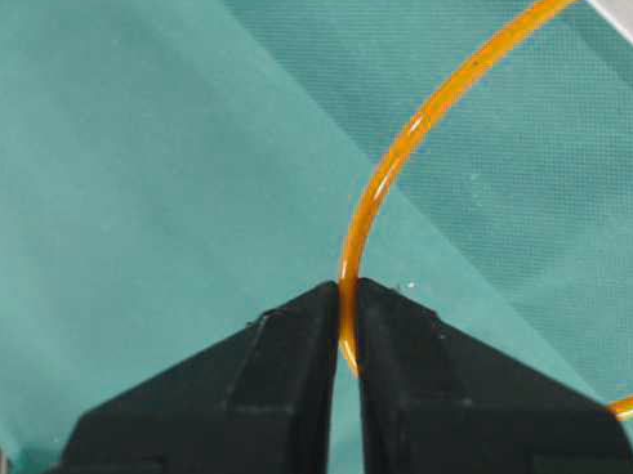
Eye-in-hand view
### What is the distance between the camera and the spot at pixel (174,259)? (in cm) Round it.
Somewhere near 34 cm.

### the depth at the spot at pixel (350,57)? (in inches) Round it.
11 in.

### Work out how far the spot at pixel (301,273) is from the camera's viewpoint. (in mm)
Roughly 317 mm from the viewpoint.

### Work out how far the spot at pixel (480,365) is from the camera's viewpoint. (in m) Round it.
It's about 0.10 m away.

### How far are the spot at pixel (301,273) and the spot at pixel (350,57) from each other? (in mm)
approx 83 mm

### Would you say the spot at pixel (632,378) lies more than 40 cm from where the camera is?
no

